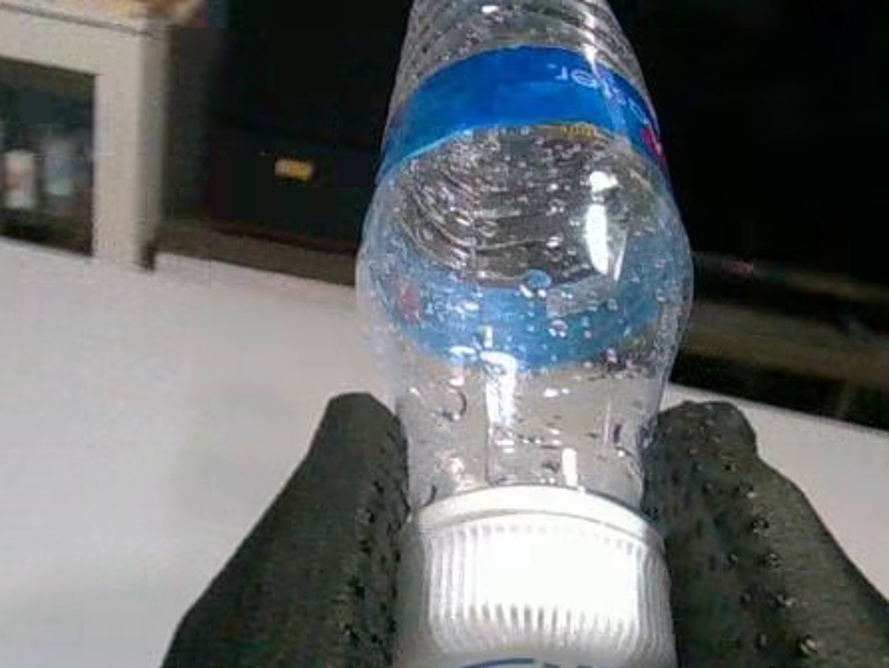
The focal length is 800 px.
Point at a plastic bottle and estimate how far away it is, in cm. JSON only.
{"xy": [525, 300], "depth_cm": 10.3}
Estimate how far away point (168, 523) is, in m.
0.330
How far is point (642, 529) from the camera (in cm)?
8.5
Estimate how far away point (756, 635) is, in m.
0.068
